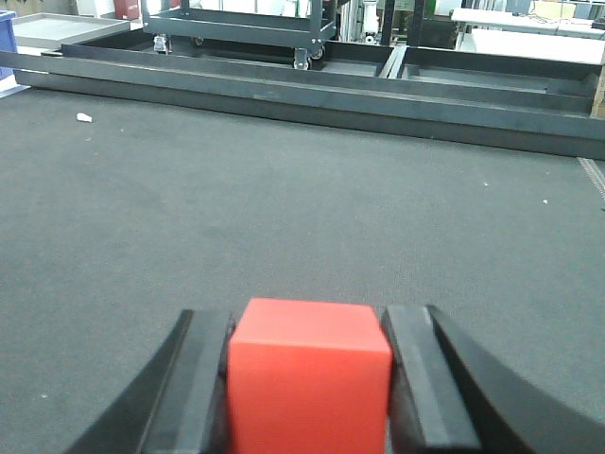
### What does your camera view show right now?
A red block sits between two dark gripper fingers above a dark gray surface, with dark metal framing and workshop equipment in the background.

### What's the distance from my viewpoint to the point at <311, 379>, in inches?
Approximately 3.6 inches

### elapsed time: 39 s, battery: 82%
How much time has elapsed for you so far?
39 seconds

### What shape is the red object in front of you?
Roughly a cube with beveled corners

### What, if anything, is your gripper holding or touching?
It appears to be holding a red block between its fingers.

